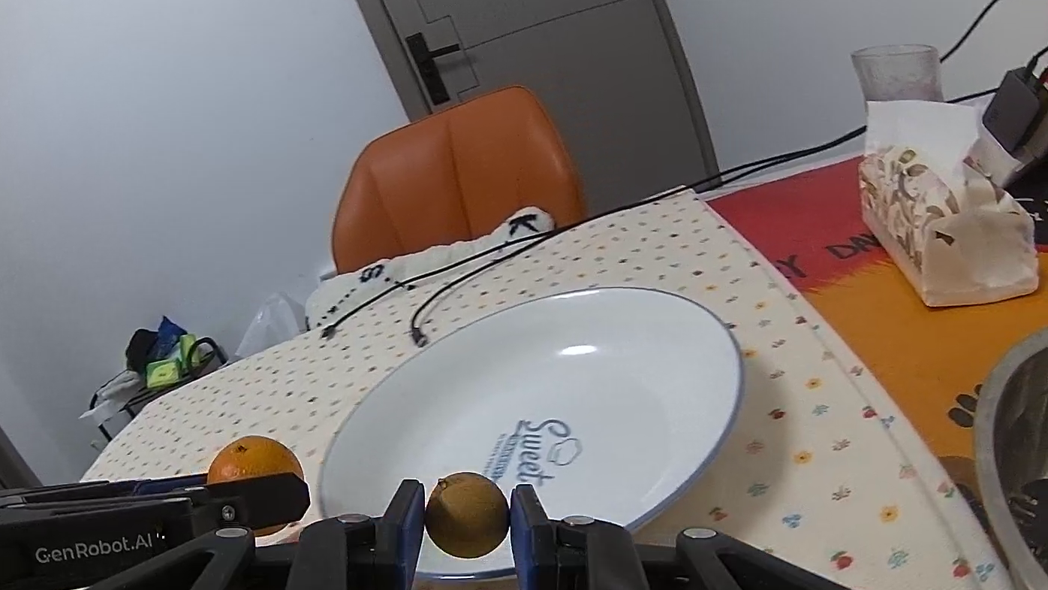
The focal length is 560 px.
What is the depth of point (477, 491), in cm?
12.8
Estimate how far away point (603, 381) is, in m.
0.296
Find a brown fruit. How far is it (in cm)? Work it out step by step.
Location: (467, 515)
Opposite edges: (467, 472), (467, 559)
Span in the image = 559 - 472 = 87 px
Real span ≈ 2.1 cm
Depth = focal length * real span / span in the image = 560 * 2.1 / 87 = 13.5 cm
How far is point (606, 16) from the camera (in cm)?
145.1
